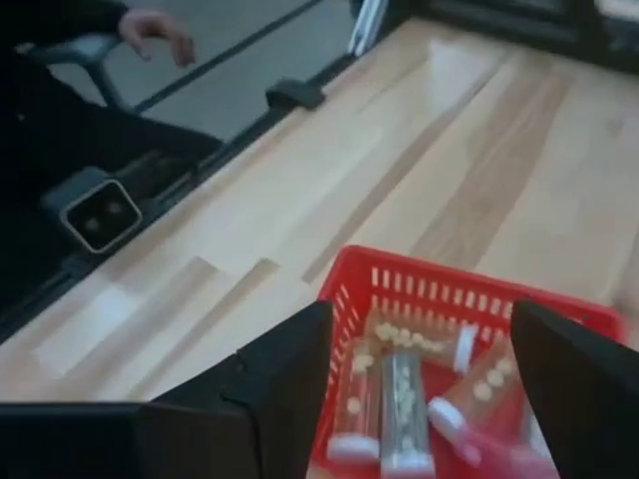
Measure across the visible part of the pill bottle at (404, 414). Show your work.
Actual span ≈ 2.4 cm
Edge pixels: (381, 416), (426, 413)
Apparent span = √((426 − 381)² + (416 − 413)²) = 45 px
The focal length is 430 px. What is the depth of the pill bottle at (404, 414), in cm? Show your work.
Distance from the camera = focal length × actual span / apparent span = 430 × 2.4 / 45 = 22.9 cm
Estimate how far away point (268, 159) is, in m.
0.389
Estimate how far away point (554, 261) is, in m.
0.310
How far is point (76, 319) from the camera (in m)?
0.291
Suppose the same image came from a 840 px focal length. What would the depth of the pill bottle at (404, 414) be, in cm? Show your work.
Distance from the camera = focal length × actual span / apparent span = 840 × 2.4 / 45 = 44.8 cm
